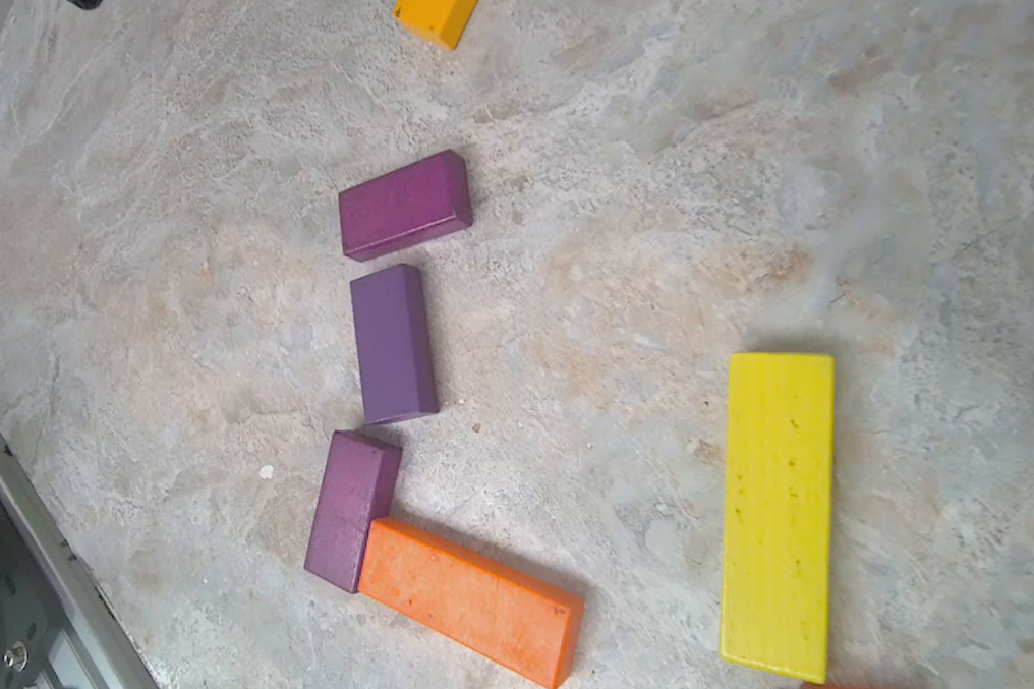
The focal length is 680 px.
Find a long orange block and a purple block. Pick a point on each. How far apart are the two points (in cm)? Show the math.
Long orange block: at (467, 595), depth ≈ 26.3 cm
Purple block: at (412, 206), depth ≈ 29.9 cm
Offset in the image plane ≈ 14.7 cm
Depth offset = 29.9 - 26.3 = 3.6 cm
Straight-line distance = √(offset in the image plane² + depth offset²) = √(14.7² + 3.6²) = 15.1 cm
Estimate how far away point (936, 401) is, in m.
0.21
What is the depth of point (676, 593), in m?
0.24
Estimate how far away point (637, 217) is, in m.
0.26
